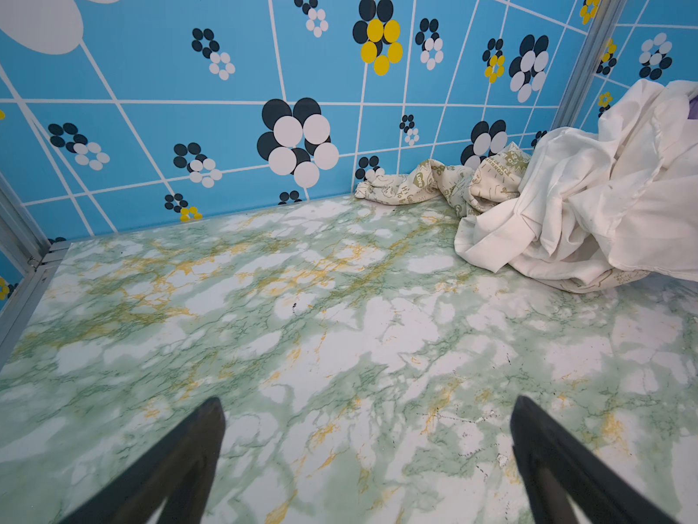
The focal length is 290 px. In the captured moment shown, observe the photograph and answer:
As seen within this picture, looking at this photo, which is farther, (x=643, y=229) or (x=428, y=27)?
(x=428, y=27)

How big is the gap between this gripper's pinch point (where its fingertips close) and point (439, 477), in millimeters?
242

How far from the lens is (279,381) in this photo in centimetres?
34.6

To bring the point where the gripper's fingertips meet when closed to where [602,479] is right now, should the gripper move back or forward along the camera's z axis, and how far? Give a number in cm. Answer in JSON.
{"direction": "back", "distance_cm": 3.4}

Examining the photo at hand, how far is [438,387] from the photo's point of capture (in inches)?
13.29

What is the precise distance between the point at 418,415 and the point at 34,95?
64.9 cm

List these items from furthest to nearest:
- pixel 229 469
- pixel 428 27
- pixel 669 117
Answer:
pixel 428 27 > pixel 669 117 > pixel 229 469

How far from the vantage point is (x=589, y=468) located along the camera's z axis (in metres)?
0.065

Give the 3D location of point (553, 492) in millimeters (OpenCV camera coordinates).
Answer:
(55, 58, 79)

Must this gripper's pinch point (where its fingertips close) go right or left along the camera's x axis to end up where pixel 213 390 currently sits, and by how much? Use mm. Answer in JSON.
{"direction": "left", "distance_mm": 152}

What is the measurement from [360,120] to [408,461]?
1.829 feet

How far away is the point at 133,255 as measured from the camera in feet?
1.643

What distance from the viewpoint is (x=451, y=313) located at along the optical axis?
0.411 meters

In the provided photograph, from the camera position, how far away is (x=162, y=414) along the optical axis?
32.5 centimetres

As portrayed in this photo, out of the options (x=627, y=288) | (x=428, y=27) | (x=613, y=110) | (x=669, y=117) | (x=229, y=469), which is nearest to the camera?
(x=229, y=469)

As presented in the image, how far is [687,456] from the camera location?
283 millimetres

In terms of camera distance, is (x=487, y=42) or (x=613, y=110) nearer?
(x=613, y=110)

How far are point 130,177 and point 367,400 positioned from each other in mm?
531

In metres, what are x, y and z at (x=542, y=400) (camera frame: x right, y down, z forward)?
(0.217, 0.144, 0.325)

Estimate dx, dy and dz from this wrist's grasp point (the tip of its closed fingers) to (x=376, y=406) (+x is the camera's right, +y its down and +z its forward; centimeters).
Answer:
(2.7, 10.0, 22.8)

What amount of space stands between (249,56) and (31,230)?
1.486 feet

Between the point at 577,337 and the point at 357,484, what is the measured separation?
32.9cm

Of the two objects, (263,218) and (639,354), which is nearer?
(639,354)

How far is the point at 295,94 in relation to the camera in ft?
1.764

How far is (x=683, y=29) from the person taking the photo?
519 mm

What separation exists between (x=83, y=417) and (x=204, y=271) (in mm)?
207

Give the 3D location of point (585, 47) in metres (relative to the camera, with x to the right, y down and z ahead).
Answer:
(0.585, -0.496, 0.662)
